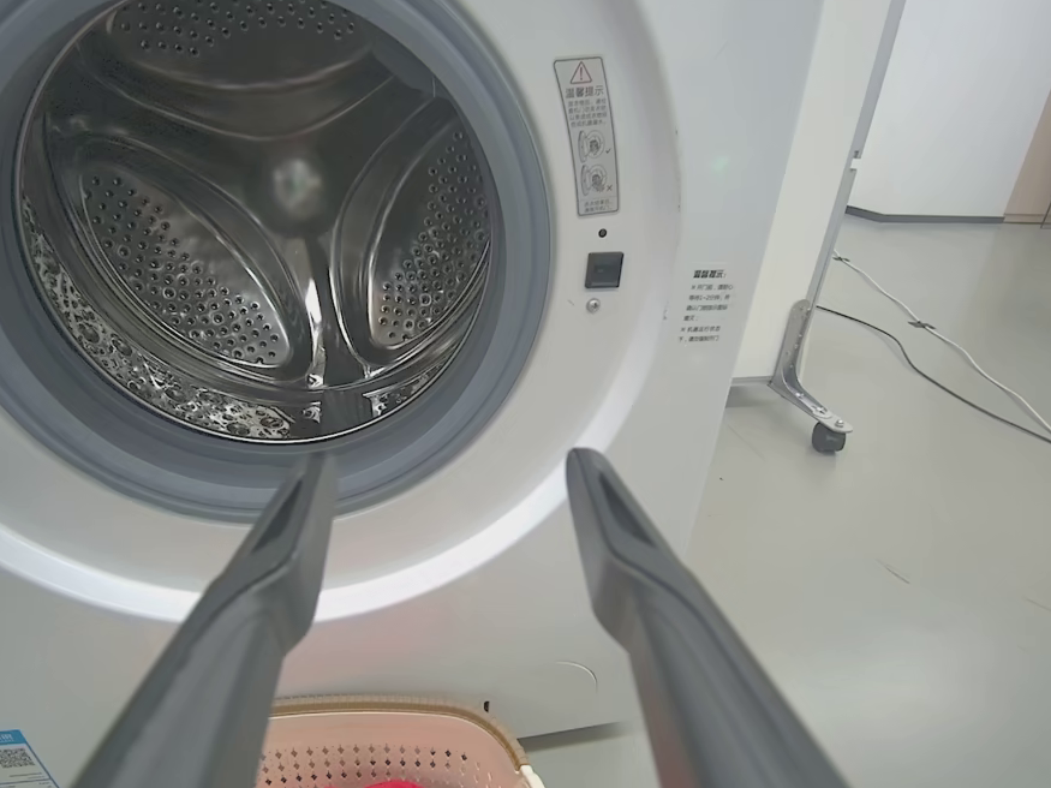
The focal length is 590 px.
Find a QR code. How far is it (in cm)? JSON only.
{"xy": [15, 758], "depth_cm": 40.7}
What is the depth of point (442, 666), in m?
0.437
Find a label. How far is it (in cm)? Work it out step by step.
Location: (580, 71)
Endpoints: (578, 58), (603, 212)
Size in the image = √((603 − 578)² + (212 − 58)²) = 156 px
Real size ≈ 7.8 cm
Distance from the camera = focal length × real size ÷ size in the image = 590 × 7.8 ÷ 156 = 29.5 cm
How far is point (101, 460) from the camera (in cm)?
33.4
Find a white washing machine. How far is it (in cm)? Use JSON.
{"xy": [228, 209], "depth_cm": 56.4}
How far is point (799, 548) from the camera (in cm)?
78.8
